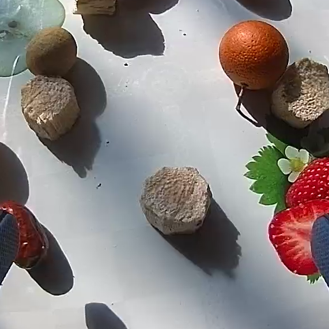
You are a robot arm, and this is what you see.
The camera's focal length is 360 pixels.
dist the tan chunk located at (x=177, y=207) to the red fruit located at (x=27, y=233): 59 mm
gripper opening for the tan chunk located at (x=177, y=207): 28 mm
distance from camera to the tan chunk located at (x=177, y=207): 129 mm
